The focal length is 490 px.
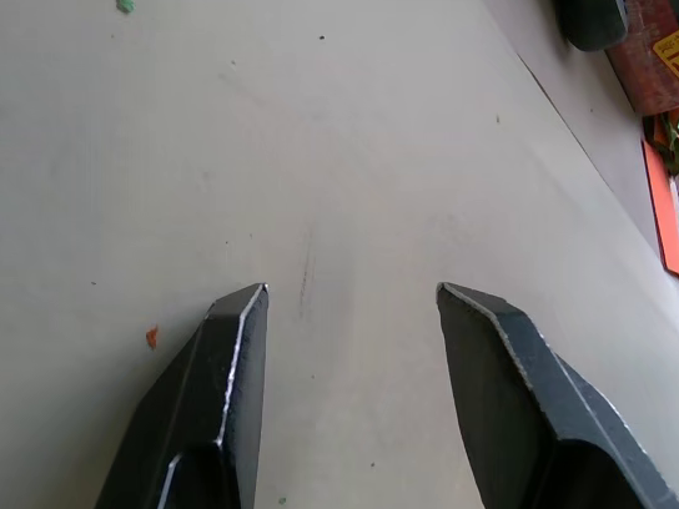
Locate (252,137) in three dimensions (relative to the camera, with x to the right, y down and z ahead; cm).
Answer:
(-2.0, -2.6, 11.1)

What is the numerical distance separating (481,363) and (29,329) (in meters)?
0.072

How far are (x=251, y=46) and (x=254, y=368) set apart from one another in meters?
0.080

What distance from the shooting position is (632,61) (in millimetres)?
444

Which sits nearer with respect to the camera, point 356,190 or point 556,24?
point 356,190

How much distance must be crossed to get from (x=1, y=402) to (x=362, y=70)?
4.86 inches

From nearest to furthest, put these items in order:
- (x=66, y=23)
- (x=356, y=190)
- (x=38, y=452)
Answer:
(x=38, y=452) → (x=66, y=23) → (x=356, y=190)

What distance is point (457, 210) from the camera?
0.565 ft

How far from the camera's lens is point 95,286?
85 mm

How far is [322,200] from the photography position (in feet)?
0.405

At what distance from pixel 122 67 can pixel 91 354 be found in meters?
0.055

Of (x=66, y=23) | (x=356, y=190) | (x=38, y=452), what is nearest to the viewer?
(x=38, y=452)

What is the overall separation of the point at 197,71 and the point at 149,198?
0.033m

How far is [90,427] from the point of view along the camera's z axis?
0.256 feet

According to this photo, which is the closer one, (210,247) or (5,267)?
(5,267)

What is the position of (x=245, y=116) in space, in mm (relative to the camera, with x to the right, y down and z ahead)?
(-21, -31, 111)

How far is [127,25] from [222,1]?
0.031 metres

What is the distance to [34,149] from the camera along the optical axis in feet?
0.269

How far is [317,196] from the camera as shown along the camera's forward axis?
0.403ft

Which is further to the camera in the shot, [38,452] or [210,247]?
[210,247]

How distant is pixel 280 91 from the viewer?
12.0 centimetres

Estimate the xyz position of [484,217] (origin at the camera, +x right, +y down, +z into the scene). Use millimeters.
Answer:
(54, -14, 186)

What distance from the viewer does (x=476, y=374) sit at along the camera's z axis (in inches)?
3.18
